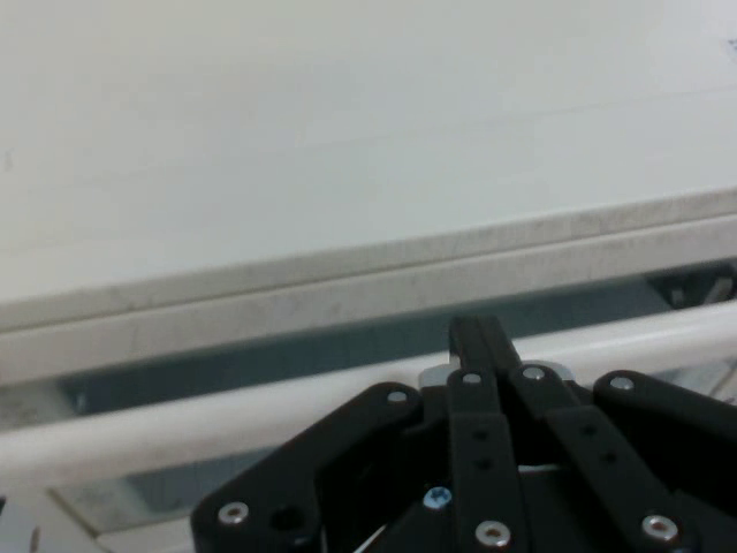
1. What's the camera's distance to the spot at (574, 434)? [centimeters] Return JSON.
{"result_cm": 11.6}
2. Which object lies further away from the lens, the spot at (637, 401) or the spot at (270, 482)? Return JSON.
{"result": "spot at (637, 401)"}
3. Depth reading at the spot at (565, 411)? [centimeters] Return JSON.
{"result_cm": 12.4}
